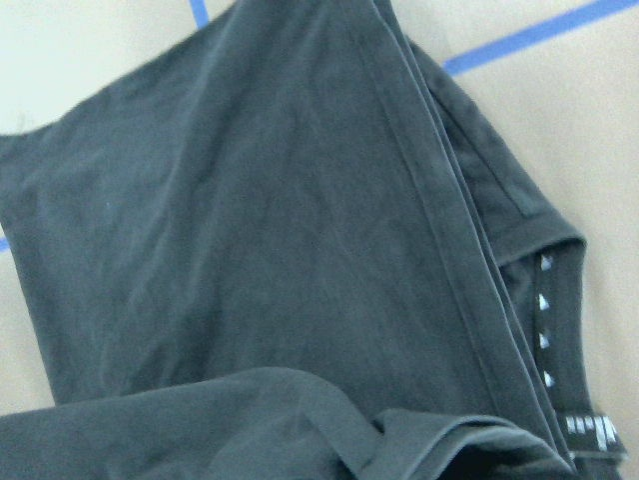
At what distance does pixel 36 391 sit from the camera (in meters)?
0.365

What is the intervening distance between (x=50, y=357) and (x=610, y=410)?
1.229 feet

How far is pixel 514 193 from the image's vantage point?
9.62 inches

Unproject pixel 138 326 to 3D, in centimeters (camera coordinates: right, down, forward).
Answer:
(-12.9, 6.2, 32.6)

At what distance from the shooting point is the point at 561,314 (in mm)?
239

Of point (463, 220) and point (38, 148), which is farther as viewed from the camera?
point (38, 148)

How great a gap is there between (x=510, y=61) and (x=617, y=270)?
0.123 m

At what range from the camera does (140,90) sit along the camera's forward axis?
1.047 ft

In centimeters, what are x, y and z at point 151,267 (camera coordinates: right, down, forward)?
(-11.8, 2.0, 32.2)

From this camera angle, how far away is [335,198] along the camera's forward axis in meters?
0.273

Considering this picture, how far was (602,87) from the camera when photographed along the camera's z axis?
0.777 feet

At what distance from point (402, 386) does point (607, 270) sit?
124mm

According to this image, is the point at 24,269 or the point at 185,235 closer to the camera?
the point at 185,235

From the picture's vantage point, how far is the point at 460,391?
9.87 inches

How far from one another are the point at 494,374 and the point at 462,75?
0.534ft

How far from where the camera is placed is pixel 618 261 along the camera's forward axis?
237mm

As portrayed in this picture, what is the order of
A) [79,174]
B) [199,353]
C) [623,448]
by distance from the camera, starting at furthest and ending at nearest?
[79,174]
[199,353]
[623,448]

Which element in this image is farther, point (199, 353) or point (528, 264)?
point (199, 353)

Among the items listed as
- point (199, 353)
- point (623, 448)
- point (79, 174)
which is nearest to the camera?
point (623, 448)

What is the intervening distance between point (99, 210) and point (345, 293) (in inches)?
7.66

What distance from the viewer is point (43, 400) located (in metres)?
0.362

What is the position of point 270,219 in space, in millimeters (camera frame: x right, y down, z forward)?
(-32, -12, 289)

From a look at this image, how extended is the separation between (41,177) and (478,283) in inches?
12.67
